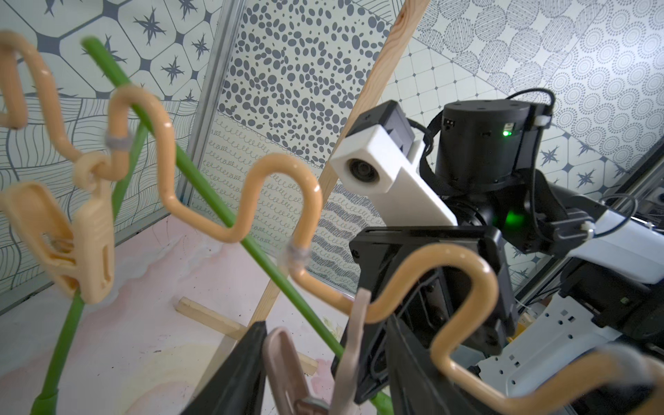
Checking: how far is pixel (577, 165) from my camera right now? 56.8 cm
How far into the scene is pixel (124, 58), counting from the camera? 35.4 cm
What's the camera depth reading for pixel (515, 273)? 70.9 cm
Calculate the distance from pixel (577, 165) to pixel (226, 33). 88.8 cm
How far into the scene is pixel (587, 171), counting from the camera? 57.3 cm
